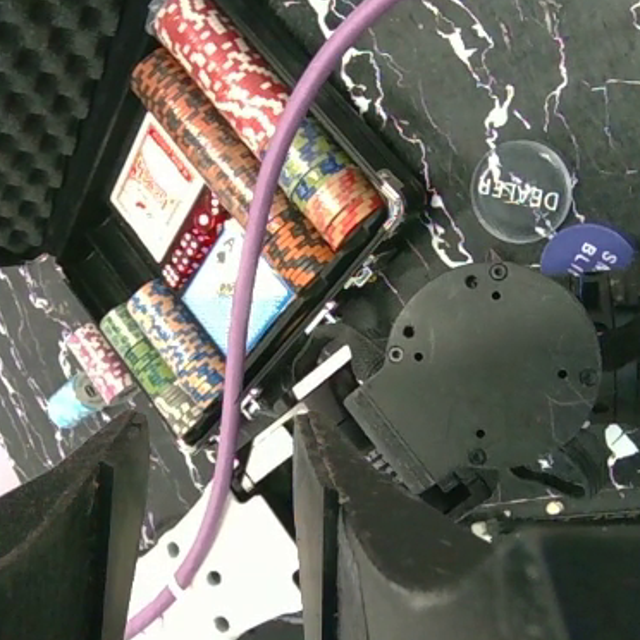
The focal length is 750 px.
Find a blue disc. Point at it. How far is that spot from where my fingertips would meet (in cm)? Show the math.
Where the fingertips would meet: at (214, 424), depth ≈ 14.9 cm
Blue disc: at (589, 250), depth ≈ 35.2 cm
Ahead = object depth − fingertip depth = 35.2 − 14.9 = 20.3 cm
Right of the fingertips ≈ 16.6 cm
Down from the fingertips ≈ -5.8 cm
Distance = √(ahead² + right² + down²) = √(20.3² + 16.6² + (-5.8)²) = 26.9 cm
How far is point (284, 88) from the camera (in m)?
0.411
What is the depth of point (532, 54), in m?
0.342
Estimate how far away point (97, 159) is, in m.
0.530
